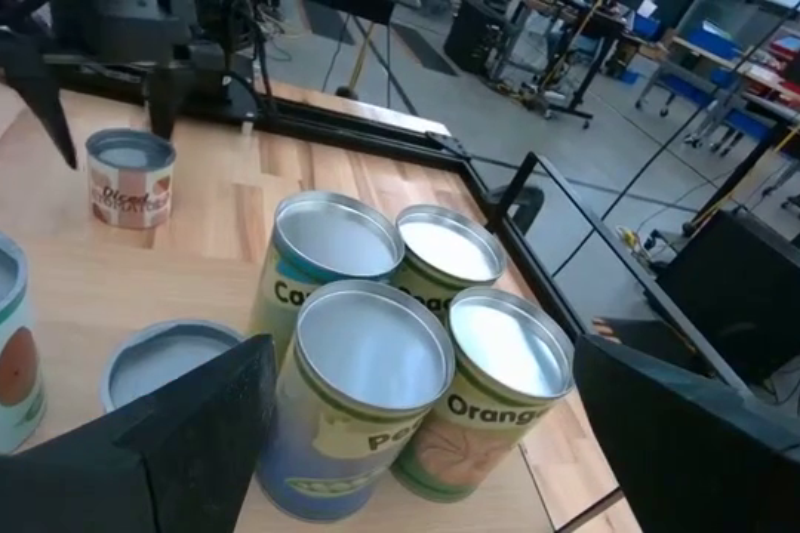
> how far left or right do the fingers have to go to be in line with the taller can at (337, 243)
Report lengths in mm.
left 36
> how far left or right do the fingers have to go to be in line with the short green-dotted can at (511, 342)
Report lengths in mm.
right 48
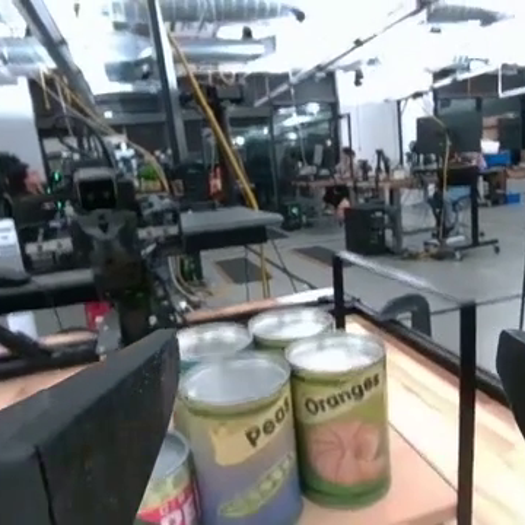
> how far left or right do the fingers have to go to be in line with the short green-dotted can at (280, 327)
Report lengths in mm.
left 28
